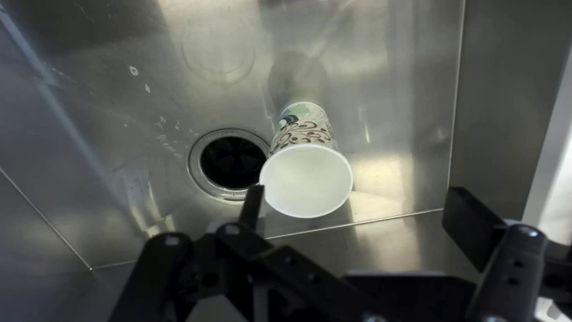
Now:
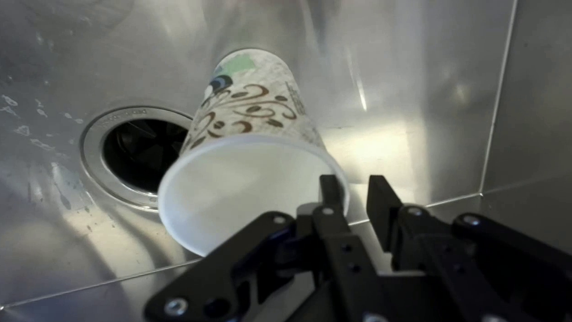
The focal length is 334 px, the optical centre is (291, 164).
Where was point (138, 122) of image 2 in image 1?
[225, 140]
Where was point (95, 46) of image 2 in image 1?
[219, 93]
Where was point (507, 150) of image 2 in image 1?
[460, 176]
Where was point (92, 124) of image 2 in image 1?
[202, 137]
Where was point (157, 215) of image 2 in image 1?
[223, 203]
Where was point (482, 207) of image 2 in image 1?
hidden
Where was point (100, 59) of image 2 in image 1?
[220, 100]
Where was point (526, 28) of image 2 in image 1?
[463, 102]
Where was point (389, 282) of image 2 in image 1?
on the gripper
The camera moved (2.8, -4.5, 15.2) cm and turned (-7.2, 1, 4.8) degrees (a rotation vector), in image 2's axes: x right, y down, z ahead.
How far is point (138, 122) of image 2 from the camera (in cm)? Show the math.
Match in image 1: (225, 140)
Lens distortion: small
Without the rotation = (225, 140) rotated by (7.2, -1, -4.8) degrees = (214, 103)
Shift in x = 214 - 138 = 76 px
Pixels from centre = 214 - 291 = -77 px
Depth = (focal length * move right - pixels from centre * move ahead) / shift = (334 * 2.8 - (-77) * 15.2) / 76 = (935.2 - (-1170.4)) / 76 = 2105.6 / 76 = 27.7 cm
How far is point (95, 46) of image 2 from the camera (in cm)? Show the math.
Match in image 1: (219, 93)
Lens distortion: small
Without the rotation = (219, 93) rotated by (7.2, -1, -4.8) degrees = (203, 54)
Shift in x = 203 - 95 = 108 px
Pixels from centre = 203 - 291 = -88 px
Depth = (focal length * move right - pixels from centre * move ahead) / shift = (334 * 2.8 - (-88) * 15.2) / 108 = (935.2 - (-1337.6)) / 108 = 2272.8 / 108 = 21.0 cm
